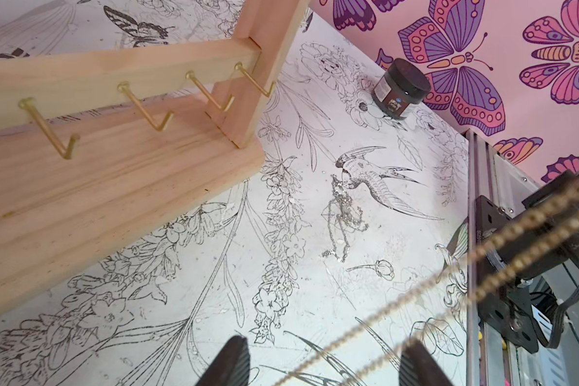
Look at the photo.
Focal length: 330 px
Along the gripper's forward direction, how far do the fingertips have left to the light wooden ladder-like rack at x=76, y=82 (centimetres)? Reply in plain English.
Moving straight along its axis, the tool tip reaches the level of the light wooden ladder-like rack at x=76, y=82 after 8.6 cm.
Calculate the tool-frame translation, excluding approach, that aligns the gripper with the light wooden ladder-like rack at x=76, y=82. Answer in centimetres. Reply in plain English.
The sideways and vertical offset from the gripper's axis to the light wooden ladder-like rack at x=76, y=82 is 11.2 cm left and 5.4 cm up.
